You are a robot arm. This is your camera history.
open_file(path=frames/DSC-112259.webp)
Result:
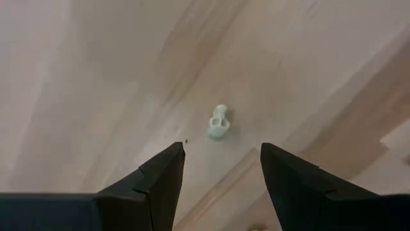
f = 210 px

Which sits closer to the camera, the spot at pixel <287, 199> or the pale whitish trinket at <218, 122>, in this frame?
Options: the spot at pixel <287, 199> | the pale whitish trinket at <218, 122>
the spot at pixel <287, 199>
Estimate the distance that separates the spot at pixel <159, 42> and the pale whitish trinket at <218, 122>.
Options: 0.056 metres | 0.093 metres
0.056 metres
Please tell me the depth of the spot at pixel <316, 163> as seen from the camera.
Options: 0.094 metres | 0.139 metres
0.139 metres
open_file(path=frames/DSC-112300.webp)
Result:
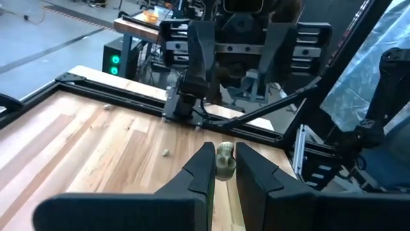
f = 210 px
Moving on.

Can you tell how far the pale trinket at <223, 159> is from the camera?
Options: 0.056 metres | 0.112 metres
0.112 metres
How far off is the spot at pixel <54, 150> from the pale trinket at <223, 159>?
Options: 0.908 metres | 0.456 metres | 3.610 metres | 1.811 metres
0.456 metres
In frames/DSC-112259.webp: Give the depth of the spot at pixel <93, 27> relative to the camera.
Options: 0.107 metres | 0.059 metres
0.107 metres
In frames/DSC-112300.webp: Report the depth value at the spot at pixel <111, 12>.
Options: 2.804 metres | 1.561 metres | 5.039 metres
5.039 metres
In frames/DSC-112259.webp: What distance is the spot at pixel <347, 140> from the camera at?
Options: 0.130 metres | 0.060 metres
0.130 metres
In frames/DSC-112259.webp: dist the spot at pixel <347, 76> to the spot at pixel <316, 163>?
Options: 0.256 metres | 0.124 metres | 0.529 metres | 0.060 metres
0.060 metres
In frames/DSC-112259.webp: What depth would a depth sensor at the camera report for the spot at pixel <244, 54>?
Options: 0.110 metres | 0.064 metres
0.110 metres
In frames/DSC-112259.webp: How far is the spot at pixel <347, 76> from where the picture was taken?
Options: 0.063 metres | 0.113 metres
0.113 metres
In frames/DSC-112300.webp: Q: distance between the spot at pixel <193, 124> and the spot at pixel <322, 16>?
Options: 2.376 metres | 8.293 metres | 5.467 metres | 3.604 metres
3.604 metres
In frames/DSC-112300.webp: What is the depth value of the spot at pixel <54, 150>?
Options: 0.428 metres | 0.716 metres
0.428 metres
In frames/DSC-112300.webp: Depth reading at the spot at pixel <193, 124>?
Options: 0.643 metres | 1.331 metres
0.643 metres
